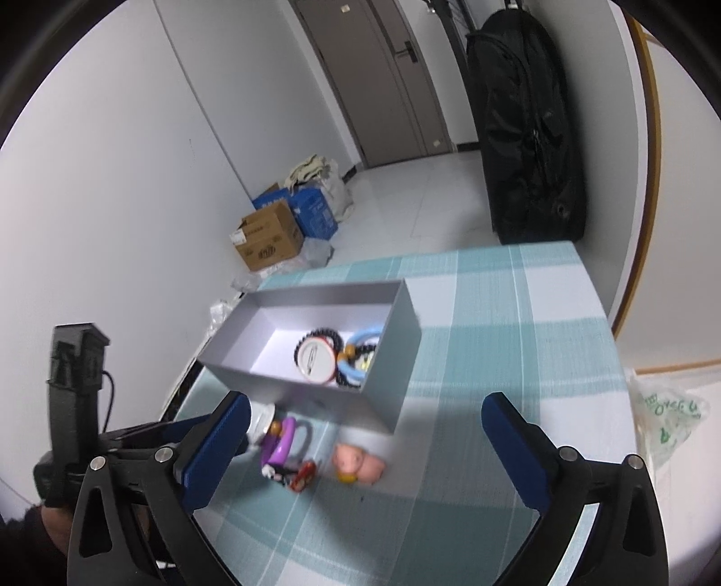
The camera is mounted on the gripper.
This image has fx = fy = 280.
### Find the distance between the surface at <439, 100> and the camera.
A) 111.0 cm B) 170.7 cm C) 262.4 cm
B

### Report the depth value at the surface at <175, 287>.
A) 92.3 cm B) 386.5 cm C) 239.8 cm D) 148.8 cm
A

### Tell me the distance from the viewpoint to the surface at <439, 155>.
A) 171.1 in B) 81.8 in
B

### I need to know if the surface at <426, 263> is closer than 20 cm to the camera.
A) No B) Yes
A

